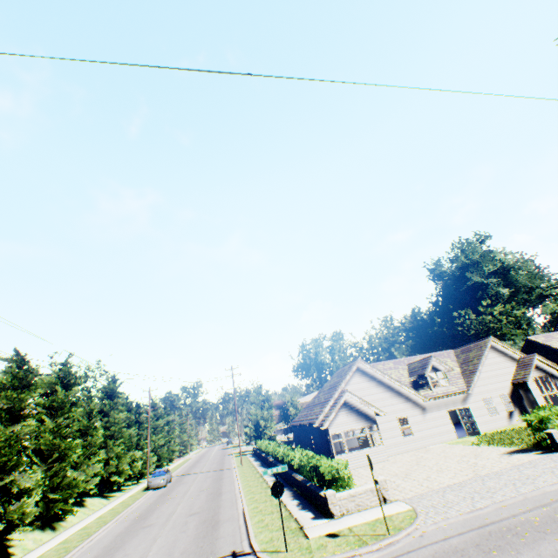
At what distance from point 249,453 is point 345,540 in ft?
141

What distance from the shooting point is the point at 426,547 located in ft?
27.4

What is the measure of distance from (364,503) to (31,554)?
18432 mm

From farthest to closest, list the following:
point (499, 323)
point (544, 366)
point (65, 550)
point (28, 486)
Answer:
point (499, 323) > point (544, 366) > point (28, 486) > point (65, 550)

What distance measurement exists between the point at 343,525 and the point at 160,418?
50612 millimetres

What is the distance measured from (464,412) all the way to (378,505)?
17245mm

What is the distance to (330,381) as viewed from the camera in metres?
29.0

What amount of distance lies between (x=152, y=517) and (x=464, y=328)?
6685 centimetres

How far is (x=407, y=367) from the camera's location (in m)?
29.9

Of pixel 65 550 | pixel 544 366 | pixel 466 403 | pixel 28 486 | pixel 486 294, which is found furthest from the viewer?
pixel 486 294

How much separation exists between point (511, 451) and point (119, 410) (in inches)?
1437

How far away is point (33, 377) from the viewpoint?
59.8 feet

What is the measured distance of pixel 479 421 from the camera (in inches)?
980

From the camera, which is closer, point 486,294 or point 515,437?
point 515,437

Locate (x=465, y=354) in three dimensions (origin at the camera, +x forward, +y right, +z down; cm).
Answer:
(3044, 2031, 823)

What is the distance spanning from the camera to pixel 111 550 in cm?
1376

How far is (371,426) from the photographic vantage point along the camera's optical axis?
23.2m

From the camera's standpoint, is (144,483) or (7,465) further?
(144,483)

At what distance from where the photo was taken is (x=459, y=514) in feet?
32.7

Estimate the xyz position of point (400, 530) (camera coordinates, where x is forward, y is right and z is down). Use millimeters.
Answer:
(9508, 4145, 8572)

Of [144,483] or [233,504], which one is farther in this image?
[144,483]

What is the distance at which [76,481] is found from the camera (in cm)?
2030

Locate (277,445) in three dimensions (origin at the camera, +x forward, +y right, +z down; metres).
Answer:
(27.75, -0.13, 16.61)
